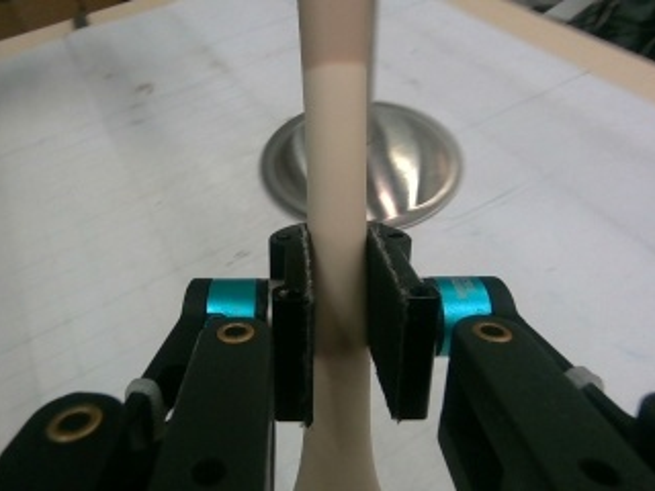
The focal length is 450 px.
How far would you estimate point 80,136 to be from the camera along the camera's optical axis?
37.3cm

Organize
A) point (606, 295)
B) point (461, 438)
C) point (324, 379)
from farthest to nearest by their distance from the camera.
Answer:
point (606, 295) → point (324, 379) → point (461, 438)

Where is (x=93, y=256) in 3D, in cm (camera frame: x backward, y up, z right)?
(-28.5, -0.8, -15.7)

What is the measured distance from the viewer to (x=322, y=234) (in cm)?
9.4

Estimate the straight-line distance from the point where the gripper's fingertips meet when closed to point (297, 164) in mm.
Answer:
230

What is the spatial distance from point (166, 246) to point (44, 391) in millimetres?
110

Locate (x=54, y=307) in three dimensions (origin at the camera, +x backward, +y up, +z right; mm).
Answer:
(-261, -39, -169)

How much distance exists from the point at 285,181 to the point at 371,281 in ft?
0.771

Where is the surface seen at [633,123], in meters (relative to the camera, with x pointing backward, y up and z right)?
(-0.356, 0.093, 0.231)

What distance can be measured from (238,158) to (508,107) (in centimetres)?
22.3

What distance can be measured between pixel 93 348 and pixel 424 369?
22.7 cm

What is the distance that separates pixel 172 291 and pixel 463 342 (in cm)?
23.0

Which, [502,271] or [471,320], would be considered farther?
[502,271]

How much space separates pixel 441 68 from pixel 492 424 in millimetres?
412

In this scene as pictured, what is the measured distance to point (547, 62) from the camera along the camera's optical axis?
1.367ft

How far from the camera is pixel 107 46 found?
1.577 ft

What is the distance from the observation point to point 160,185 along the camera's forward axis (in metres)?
0.328

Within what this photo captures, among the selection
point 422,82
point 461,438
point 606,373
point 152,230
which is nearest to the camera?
point 461,438

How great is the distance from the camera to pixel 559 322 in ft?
0.818

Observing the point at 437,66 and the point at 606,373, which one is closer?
the point at 606,373

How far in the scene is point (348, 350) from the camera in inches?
3.80

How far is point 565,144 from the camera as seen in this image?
34.4 cm

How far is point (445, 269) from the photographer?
0.273m

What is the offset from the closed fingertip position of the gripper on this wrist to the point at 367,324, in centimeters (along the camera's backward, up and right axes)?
(1.5, -1.1, 0.9)

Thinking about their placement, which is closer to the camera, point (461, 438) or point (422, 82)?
point (461, 438)

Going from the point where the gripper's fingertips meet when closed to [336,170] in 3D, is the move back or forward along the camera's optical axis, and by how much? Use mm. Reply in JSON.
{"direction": "back", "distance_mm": 23}

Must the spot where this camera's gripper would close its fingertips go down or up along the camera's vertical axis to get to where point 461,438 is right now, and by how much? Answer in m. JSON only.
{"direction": "down", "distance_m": 0.023}
